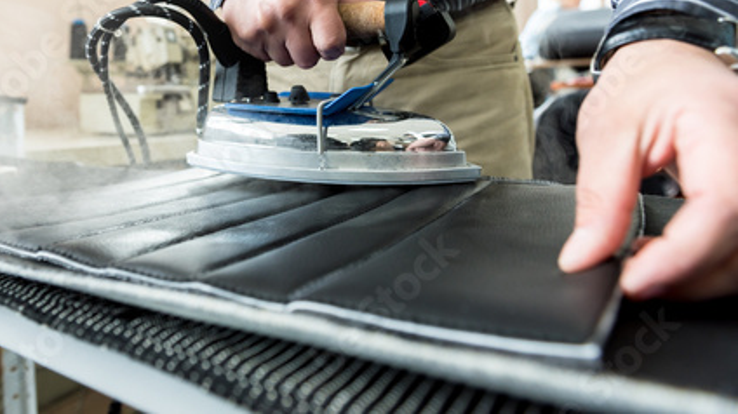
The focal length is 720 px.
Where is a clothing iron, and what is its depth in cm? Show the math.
Pixel: (303, 113)
Endpoints: (87, 54), (477, 166)
Size in the image = √((477 - 87)² + (166 - 54)²) = 406 px
Real size ≈ 30.6 cm
Depth = focal length · real size / size in the image = 720 · 30.6 / 406 = 54.3 cm
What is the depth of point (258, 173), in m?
0.534
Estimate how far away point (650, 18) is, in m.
0.378
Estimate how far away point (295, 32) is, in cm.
55.8
